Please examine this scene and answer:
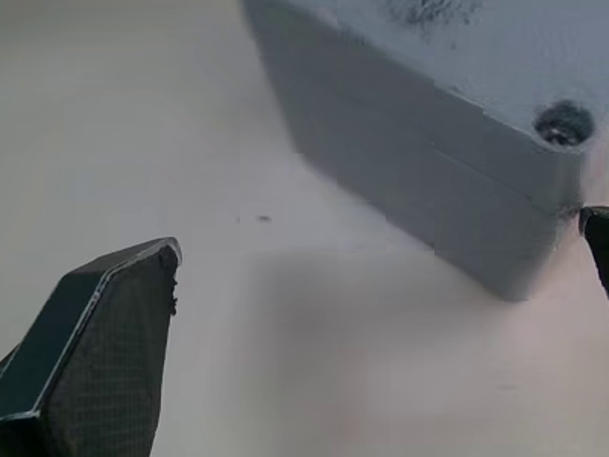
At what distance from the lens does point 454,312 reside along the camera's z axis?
0.402ft

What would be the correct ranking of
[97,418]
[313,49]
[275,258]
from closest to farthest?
[97,418] → [313,49] → [275,258]

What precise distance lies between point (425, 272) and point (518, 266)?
2.4 centimetres

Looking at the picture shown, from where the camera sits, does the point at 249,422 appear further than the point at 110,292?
Yes

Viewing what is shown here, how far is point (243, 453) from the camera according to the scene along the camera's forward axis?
0.110 meters

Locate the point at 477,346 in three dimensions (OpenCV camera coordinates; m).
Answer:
(0.035, 0.024, 0.118)

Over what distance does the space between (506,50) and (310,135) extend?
5.4 centimetres

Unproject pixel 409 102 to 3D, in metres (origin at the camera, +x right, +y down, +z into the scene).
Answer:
(0.017, -0.020, 0.095)

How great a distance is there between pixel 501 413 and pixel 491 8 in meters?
0.072

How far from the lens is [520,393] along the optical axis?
110mm

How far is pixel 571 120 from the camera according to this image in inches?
3.09

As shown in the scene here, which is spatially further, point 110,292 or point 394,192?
point 394,192

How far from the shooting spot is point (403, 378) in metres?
0.117

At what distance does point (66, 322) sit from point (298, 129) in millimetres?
75

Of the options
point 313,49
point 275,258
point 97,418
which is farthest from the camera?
point 275,258

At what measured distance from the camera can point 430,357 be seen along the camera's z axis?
0.118 meters

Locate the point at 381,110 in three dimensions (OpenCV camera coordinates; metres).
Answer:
(0.014, -0.021, 0.103)

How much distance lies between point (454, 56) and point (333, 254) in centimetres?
5.7

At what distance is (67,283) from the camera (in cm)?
7.7

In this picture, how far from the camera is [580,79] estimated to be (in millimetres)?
82

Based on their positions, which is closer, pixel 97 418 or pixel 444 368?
pixel 97 418

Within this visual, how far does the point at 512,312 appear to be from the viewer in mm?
120
